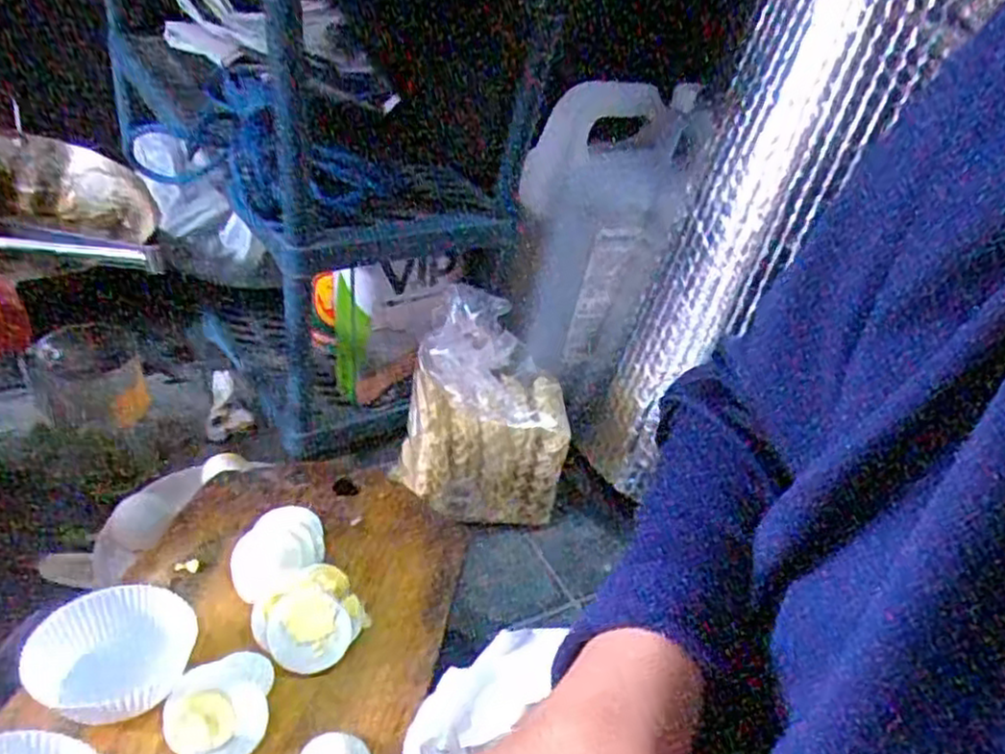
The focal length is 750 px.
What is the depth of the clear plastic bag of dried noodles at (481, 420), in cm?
63.0
